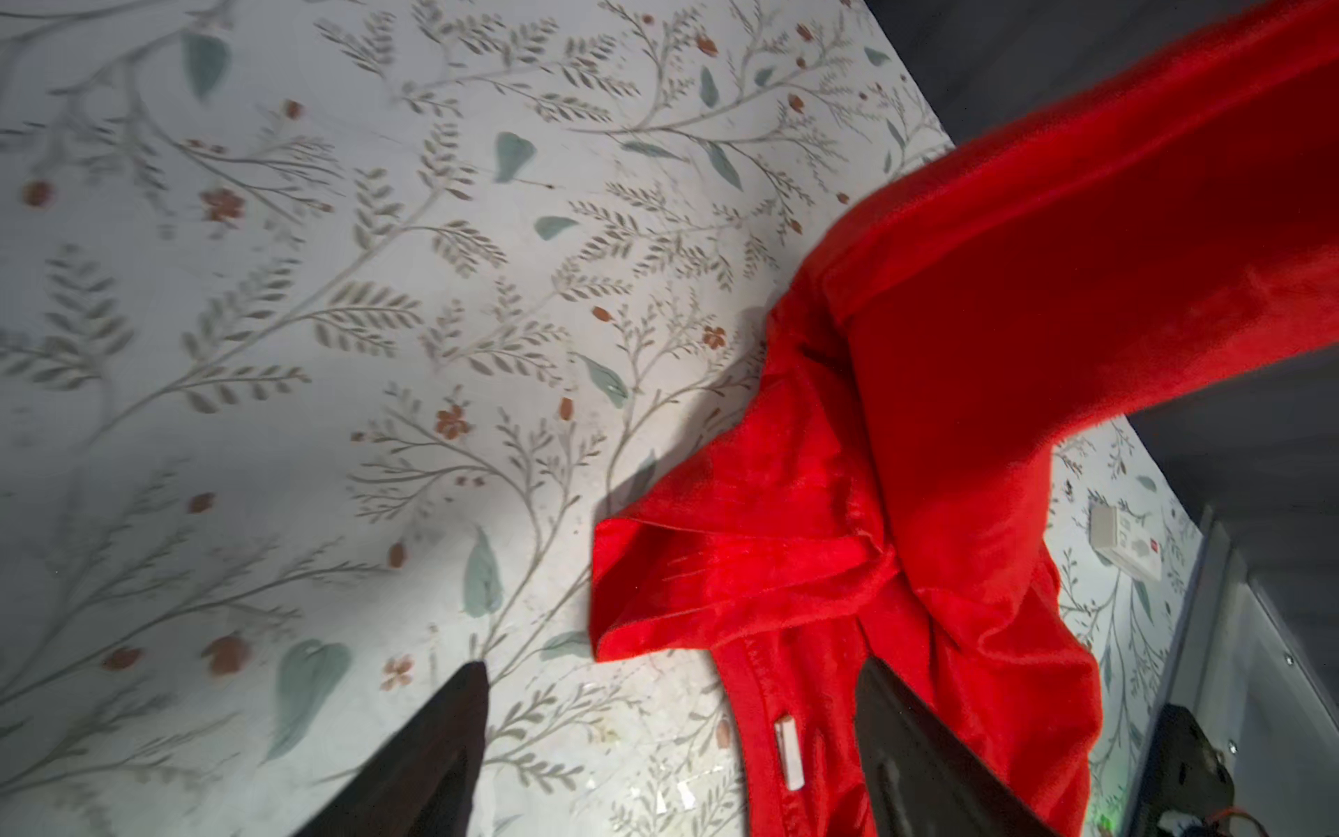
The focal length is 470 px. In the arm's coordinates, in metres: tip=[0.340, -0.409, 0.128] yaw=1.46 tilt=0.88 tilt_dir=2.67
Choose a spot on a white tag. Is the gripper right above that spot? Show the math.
White tag: at (788, 739)
Where the gripper would land: (558, 645)
Error right in the image ≈ 0.104 m
Error up in the image ≈ -0.040 m
Image right, in the arm's axes = (cos(yaw), sin(yaw)) = (cos(1.46), sin(1.46)) = (0.111, 0.994)
Image up, in the arm's axes = (-sin(yaw), cos(yaw)) = (-0.994, 0.111)
Move = error right × image right + error up × image up = 0.104 × (0.111, 0.994) + (-0.040) × (-0.994, 0.111) = (0.051, 0.099) m
Goal = tip + move = (0.340, -0.409) + (0.051, 0.099) = (0.391, -0.310) m
Length of the move = √(0.051² + 0.099²) = 0.111 m
Lined up (within 0.02 m)? 0.111 ≥ 0.02, so no
